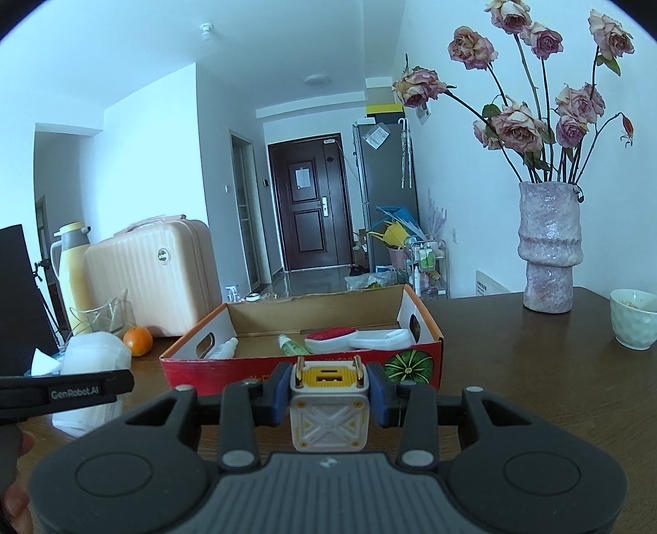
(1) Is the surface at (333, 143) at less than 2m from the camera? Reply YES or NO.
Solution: NO
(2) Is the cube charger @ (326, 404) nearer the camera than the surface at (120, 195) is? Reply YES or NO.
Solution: YES
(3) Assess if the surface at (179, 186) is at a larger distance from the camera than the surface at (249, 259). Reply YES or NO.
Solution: NO
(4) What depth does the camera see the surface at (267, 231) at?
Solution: 4.29m
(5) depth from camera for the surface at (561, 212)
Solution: 0.39m
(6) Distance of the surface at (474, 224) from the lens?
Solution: 1.42m
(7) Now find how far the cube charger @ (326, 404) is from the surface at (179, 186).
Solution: 3.04m
